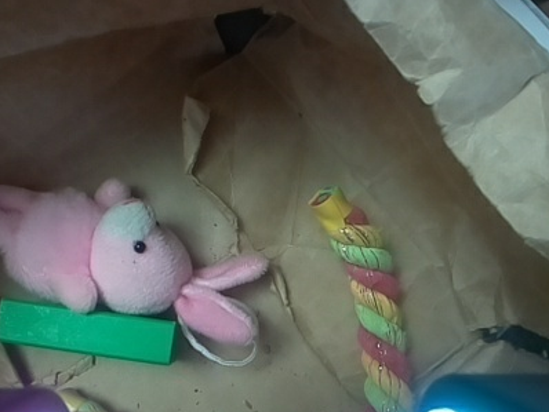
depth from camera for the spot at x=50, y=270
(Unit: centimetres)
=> 16.5 cm
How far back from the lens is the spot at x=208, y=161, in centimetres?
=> 21.3 cm
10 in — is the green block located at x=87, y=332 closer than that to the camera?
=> yes
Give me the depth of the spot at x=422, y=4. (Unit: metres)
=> 0.087 m
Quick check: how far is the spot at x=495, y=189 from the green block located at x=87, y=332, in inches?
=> 5.7 in
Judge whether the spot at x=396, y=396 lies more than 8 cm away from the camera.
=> yes
